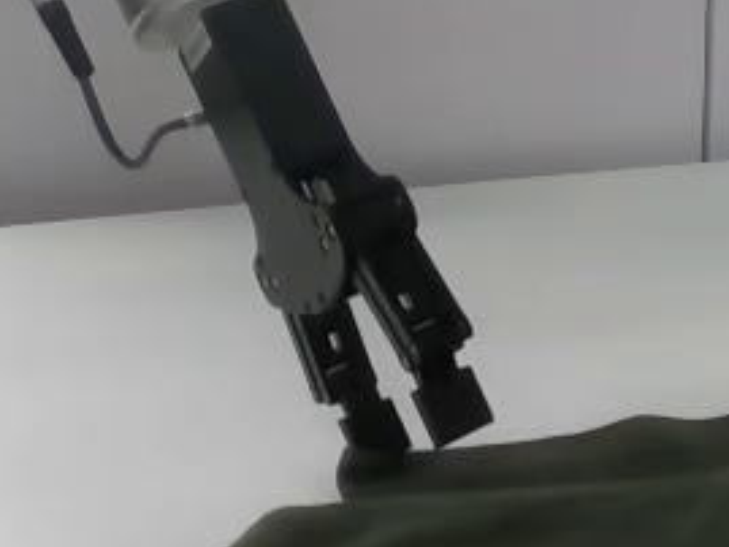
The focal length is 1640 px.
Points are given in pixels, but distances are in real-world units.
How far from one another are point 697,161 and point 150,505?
42.2 centimetres

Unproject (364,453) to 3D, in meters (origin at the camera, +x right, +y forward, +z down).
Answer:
(0.000, 0.543, 0.059)

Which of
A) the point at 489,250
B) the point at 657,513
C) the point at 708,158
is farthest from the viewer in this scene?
the point at 708,158

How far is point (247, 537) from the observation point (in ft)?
1.608

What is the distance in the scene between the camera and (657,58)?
0.842 m

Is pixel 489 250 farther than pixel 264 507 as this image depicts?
Yes

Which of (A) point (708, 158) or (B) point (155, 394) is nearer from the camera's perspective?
(B) point (155, 394)

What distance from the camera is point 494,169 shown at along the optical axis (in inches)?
33.71

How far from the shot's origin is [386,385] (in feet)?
2.030

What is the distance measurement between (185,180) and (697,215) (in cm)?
26.0

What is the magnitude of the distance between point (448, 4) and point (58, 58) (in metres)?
0.196

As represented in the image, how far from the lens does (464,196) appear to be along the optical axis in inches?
31.94

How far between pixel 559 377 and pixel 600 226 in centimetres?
16.5

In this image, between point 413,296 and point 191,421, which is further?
point 191,421

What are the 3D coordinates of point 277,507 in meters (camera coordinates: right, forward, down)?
(-0.028, 0.540, 0.076)

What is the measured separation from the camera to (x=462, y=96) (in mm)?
840

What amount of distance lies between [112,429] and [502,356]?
150 mm

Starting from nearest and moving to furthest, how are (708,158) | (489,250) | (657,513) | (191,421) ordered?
(657,513), (191,421), (489,250), (708,158)

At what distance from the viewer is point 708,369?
61.1 centimetres

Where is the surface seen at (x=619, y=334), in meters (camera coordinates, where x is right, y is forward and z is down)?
(0.100, 0.644, 0.024)

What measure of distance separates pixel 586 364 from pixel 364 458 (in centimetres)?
11.8

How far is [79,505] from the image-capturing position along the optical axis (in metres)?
0.551

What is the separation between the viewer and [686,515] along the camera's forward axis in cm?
49.1
